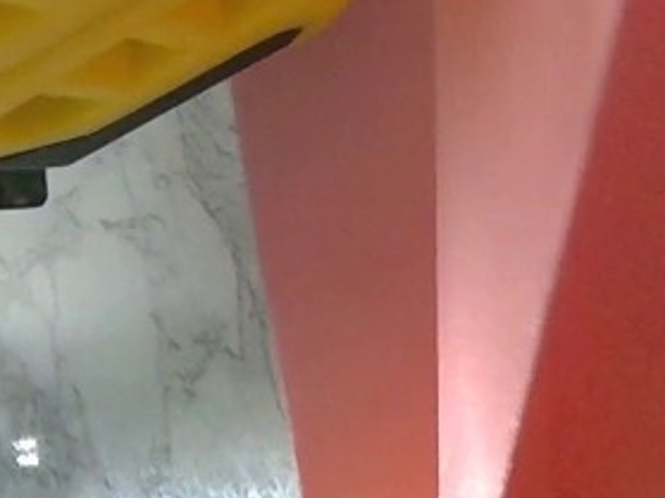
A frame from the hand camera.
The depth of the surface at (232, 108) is 14.8 centimeters.
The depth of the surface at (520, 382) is 8.1 centimeters.
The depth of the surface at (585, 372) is 7.8 centimeters.
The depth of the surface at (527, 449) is 8.1 centimeters.
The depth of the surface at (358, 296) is 12.0 centimeters.
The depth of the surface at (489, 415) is 8.5 centimeters.
